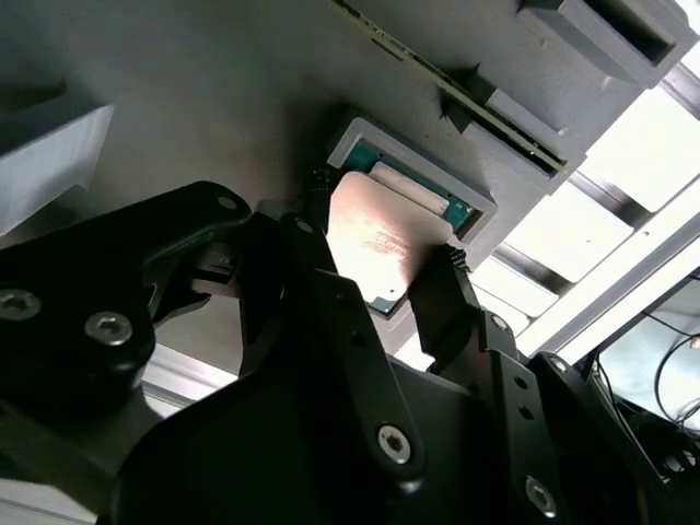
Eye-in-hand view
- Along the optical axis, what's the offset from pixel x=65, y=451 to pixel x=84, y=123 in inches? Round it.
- ~3 inches
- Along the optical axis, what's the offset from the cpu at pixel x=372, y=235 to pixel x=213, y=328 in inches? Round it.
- ~2 inches
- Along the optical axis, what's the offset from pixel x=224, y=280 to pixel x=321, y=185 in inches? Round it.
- ~1 inch
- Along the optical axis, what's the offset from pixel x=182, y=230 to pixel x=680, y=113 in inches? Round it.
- ~2 inches
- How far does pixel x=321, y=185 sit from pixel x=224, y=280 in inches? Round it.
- ~2 inches
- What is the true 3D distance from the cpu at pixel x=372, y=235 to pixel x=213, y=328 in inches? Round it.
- ~4 inches
